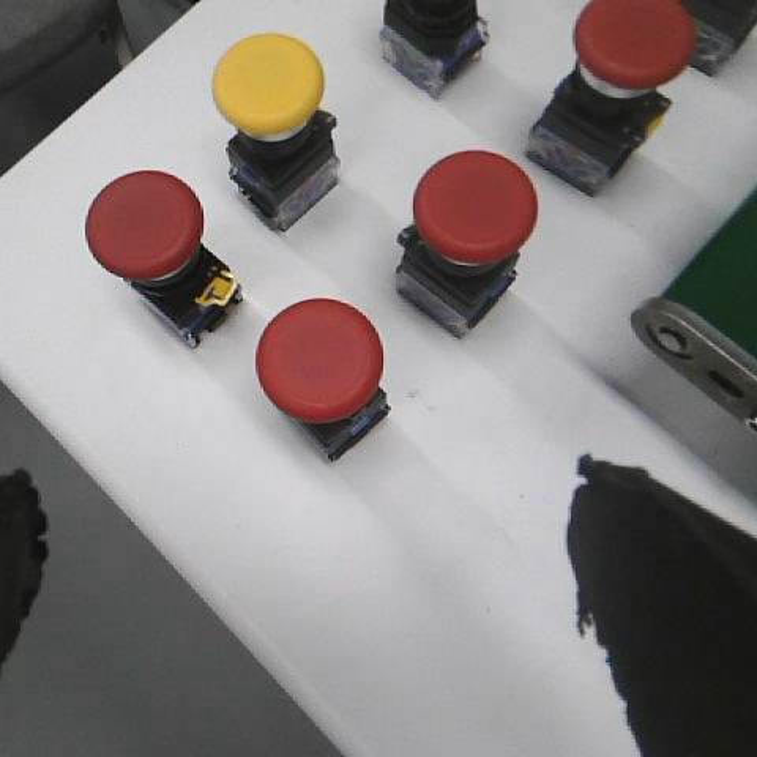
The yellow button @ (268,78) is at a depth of 25.8 centimeters.
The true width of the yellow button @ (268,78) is 3.6 centimeters.
